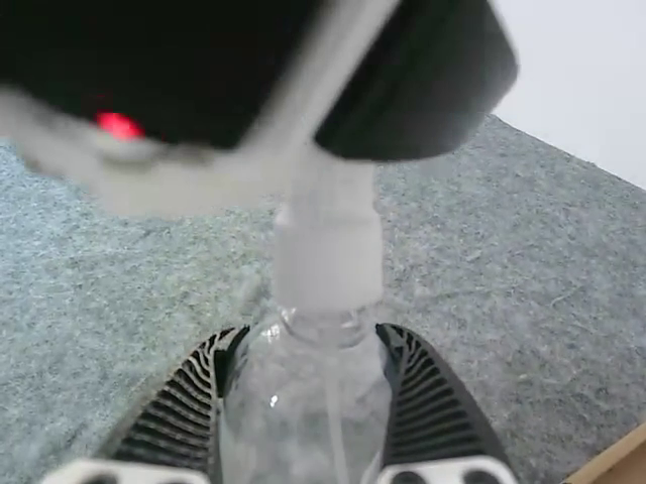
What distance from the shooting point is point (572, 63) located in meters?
0.369

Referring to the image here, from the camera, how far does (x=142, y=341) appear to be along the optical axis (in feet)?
0.839

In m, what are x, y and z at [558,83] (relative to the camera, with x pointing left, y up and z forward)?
(-0.190, 0.134, 0.382)

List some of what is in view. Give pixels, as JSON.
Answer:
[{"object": "clear bottle", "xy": [302, 424]}]

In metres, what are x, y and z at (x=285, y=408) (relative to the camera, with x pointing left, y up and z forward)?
(0.011, -0.039, 0.107)

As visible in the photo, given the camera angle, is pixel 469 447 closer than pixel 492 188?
Yes

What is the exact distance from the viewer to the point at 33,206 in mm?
322

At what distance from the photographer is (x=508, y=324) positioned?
0.900ft

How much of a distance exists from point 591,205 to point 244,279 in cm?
27.4

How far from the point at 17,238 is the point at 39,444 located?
14.6 centimetres

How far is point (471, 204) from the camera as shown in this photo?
34.6 centimetres

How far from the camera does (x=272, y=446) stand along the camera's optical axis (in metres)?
0.106

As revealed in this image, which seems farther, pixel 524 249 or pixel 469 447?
pixel 524 249

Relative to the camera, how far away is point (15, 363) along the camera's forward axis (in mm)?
247

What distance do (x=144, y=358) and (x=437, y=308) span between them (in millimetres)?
171

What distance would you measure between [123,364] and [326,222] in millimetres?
202

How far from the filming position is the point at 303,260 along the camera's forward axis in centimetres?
9.8
